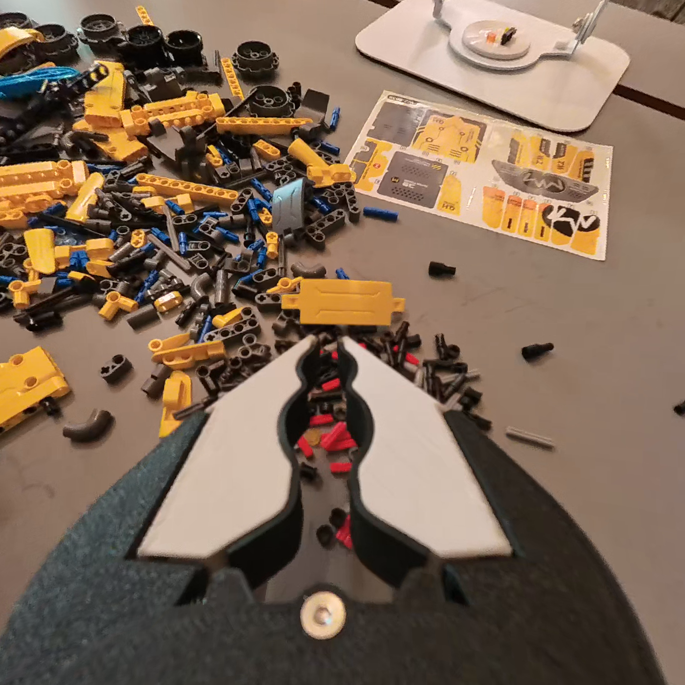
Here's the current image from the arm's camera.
which one closer to camera, pixel [134, 419] or pixel [212, 418]? Reply in plain English. Answer: That's pixel [212, 418].
Which is nearest the camera out of pixel [383, 197] and pixel [381, 491]? Reply in plain English. Answer: Pixel [381, 491] is nearer the lens.
What's the depth to pixel [610, 168] in mm? Reply in plain English. Answer: Looks like 312 mm.
What depth would a depth sensor at the camera report for pixel [163, 306] in mm? Reply in plain English. Answer: Approximately 216 mm.
Camera-to-pixel [650, 240] range in mm? Reply in plain English. Answer: Roughly 274 mm from the viewpoint.
Pixel [650, 240] and pixel [381, 491]: distance in mm? Reply in plain English. Answer: Straight line: 303 mm.
